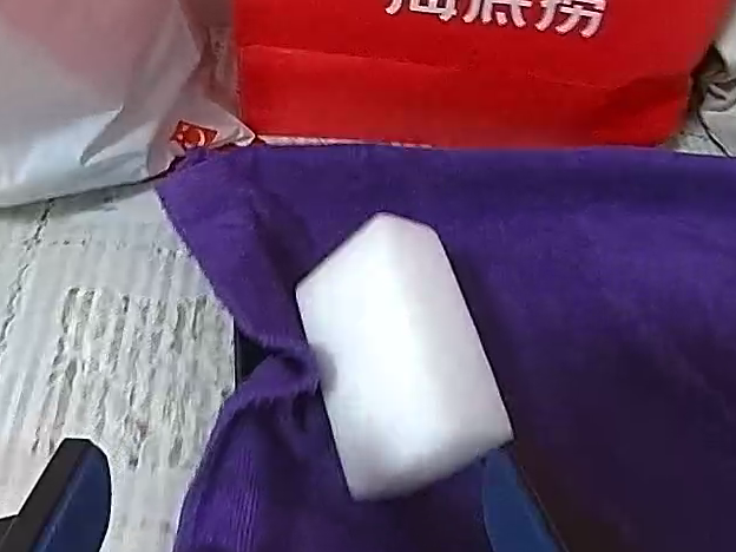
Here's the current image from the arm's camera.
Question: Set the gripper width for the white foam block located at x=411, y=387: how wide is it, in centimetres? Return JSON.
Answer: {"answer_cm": 5.3}

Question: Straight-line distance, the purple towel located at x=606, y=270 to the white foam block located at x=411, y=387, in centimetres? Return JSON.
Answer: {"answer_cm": 14.3}

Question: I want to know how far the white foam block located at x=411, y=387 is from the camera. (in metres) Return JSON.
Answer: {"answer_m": 0.213}

